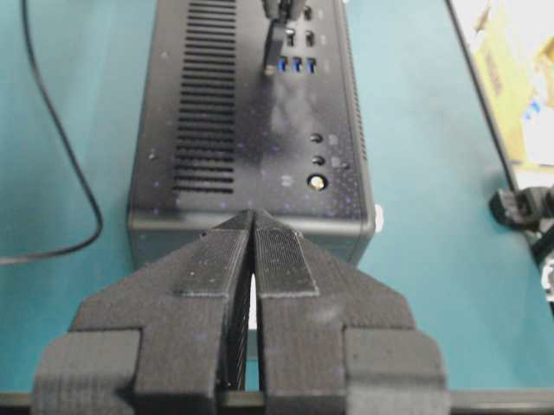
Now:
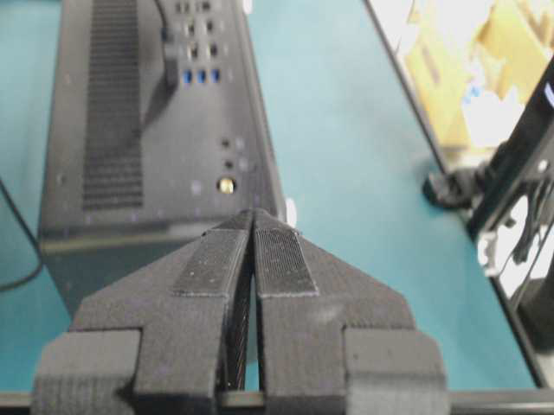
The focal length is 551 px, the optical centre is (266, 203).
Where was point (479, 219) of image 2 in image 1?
[547, 243]
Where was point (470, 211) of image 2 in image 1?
[538, 234]
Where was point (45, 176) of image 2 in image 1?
[137, 151]
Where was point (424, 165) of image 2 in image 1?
[493, 179]
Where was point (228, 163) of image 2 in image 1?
[319, 160]
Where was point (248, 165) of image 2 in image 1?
[340, 164]
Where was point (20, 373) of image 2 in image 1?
hidden
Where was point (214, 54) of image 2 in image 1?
[310, 43]
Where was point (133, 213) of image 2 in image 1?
[223, 199]
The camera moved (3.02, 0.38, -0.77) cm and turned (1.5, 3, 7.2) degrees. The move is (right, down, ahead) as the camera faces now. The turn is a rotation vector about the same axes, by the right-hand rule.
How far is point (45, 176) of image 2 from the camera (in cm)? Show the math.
Match in image 1: (137, 151)
Lens distortion: small
Without the rotation = (137, 151) rotated by (-1.5, -3, -7.2) degrees = (102, 183)
Parallax in x = 102 - 45 = 57 px
Pixels from centre = 102 - 266 = -164 px
Depth = (focal length * move right - pixels from centre * move ahead) / parallax = (551 * 3.02 - (-164) * (-0.77)) / 57 = (1664.02 - 126.28) / 57 = 1537.74 / 57 = 27.0 cm
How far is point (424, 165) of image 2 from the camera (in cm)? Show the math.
Match in image 1: (493, 179)
Lens distortion: small
Without the rotation = (493, 179) rotated by (-1.5, -3, -7.2) degrees = (456, 168)
Parallax in x = 456 - 424 = 32 px
Pixels from centre = 456 - 266 = 190 px
Depth = (focal length * move right - pixels from centre * move ahead) / parallax = (551 * 3.02 - 190 * (-0.77)) / 32 = (1664.02 - (-146.3)) / 32 = 1810.32 / 32 = 56.6 cm
